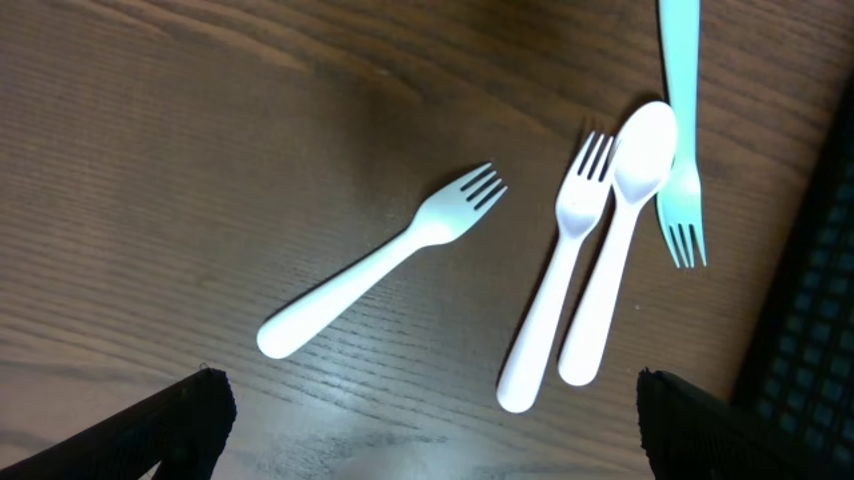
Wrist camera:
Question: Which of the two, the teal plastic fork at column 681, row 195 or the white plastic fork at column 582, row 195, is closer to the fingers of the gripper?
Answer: Between the teal plastic fork at column 681, row 195 and the white plastic fork at column 582, row 195, the closer to the fingers is the white plastic fork.

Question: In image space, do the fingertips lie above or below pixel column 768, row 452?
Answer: In the picture, the fingertips are above pixel column 768, row 452.

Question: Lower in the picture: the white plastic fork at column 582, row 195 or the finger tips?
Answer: The finger tips are lower in the picture.

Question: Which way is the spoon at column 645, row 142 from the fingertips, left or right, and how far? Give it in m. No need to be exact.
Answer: The left-right offset of the spoon at column 645, row 142 with respect to the end effector is 0.12 m to the right.

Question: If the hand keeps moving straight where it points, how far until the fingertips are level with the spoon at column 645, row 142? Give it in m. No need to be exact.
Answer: The approach depth from the fingertips to the spoon at column 645, row 142 is about 0.16 m.

